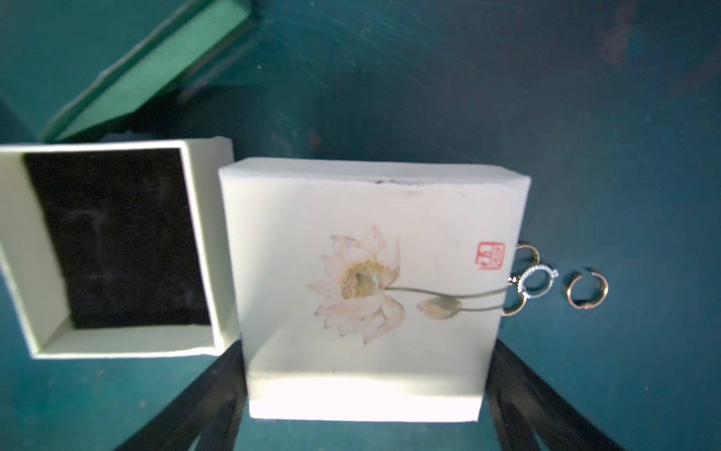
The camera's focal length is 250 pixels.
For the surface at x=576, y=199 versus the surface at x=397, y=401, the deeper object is the surface at x=576, y=199.
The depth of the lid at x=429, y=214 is 72mm.
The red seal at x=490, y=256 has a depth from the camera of 75mm.
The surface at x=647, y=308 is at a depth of 138mm.
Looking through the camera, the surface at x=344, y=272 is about 76mm away.
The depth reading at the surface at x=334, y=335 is 81mm.
